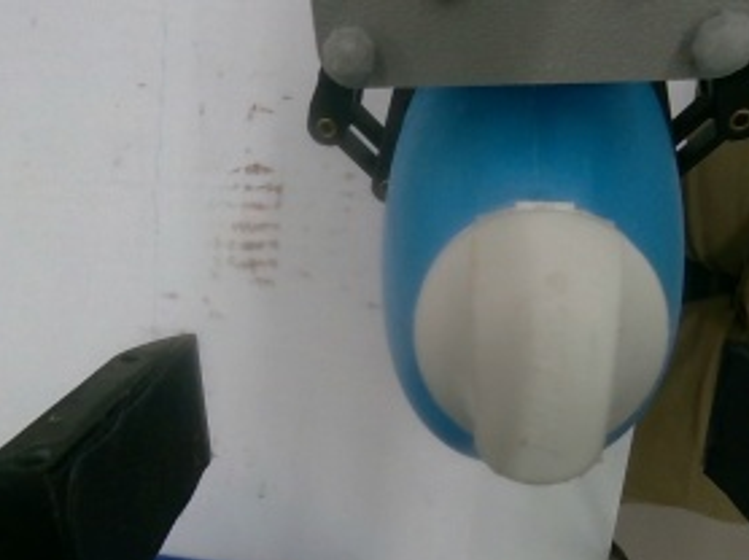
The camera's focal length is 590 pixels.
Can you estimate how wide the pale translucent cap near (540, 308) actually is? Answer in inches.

Somewhere near 1.2 in.

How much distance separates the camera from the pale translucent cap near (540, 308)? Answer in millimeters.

I'd estimate 64 mm.

